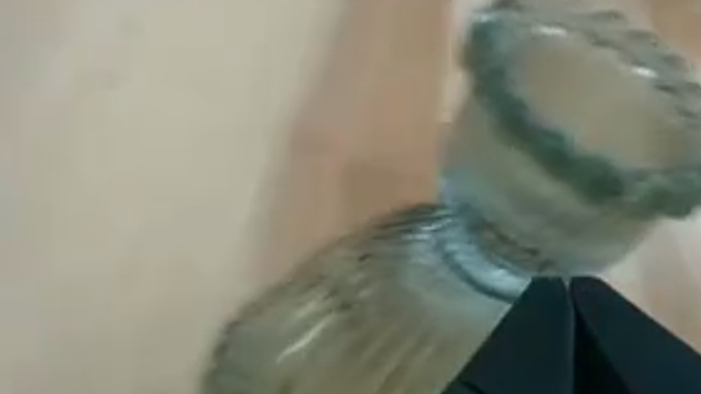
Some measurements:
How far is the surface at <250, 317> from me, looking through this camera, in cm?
17.6 centimeters
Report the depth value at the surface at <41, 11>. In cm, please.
22.0 centimeters
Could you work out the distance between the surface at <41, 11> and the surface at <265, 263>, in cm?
9.1 centimeters
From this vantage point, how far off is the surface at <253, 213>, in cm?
19.6 centimeters
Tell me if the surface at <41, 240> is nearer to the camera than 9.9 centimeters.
No
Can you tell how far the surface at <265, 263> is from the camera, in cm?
18.7 centimeters
